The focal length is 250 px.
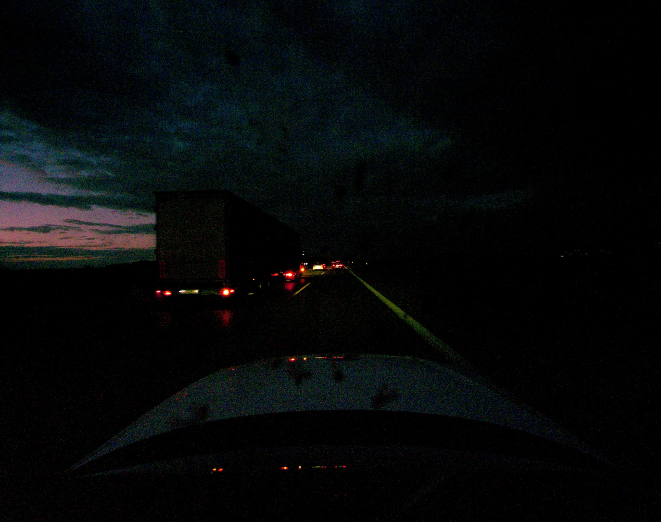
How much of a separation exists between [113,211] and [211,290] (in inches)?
126

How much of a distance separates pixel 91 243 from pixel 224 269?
10.7 ft

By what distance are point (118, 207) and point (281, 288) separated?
331 inches

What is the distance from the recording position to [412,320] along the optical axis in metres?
6.16

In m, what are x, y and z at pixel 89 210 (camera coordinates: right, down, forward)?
(-6.49, -1.27, 6.54)

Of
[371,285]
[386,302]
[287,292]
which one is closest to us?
[386,302]

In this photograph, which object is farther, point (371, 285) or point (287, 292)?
point (371, 285)

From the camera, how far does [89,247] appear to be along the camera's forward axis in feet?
21.4

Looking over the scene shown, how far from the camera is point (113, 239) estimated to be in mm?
6877

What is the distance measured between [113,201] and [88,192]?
0.60 meters

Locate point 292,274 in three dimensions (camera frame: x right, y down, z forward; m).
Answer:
(-3.35, 1.14, 19.61)

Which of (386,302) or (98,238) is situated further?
(386,302)

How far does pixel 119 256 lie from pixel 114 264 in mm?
280

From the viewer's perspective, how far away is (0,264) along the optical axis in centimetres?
865

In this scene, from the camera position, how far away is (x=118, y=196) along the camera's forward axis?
6.81 m

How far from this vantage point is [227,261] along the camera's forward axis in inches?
318

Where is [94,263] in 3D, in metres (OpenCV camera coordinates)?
(-6.33, 0.10, 6.51)

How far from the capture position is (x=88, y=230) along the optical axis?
21.1ft

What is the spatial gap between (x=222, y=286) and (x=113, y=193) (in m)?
3.73

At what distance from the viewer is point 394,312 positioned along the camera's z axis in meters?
7.15

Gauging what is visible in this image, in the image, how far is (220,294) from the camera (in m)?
7.99

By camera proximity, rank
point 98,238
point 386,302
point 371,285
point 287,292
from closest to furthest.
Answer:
1. point 98,238
2. point 386,302
3. point 287,292
4. point 371,285
